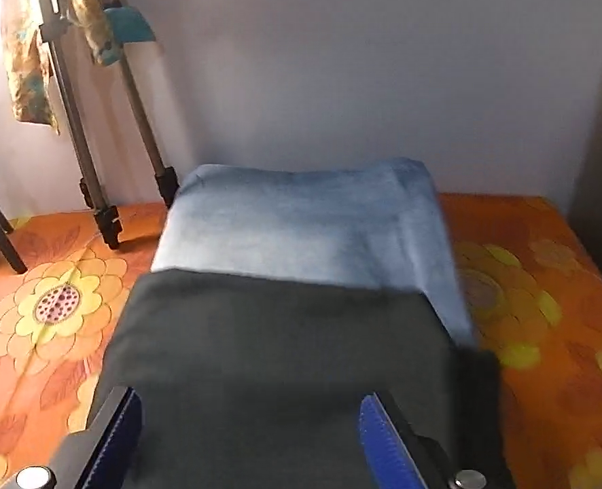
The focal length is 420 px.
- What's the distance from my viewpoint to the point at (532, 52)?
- 0.384 m
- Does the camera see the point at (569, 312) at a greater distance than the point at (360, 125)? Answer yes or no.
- No
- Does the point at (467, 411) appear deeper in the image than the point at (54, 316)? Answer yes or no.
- No
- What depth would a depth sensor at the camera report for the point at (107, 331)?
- 0.342 m
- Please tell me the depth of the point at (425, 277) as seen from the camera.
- 0.331 m
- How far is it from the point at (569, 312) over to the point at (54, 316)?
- 0.499 m
